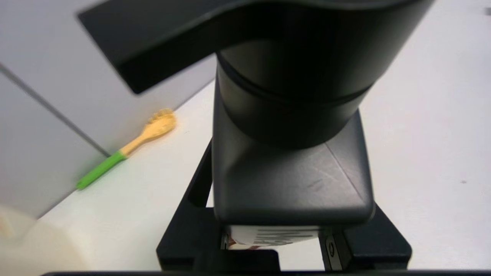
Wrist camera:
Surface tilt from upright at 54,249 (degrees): 2
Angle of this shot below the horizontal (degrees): 53
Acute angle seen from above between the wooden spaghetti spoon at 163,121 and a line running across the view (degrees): 47
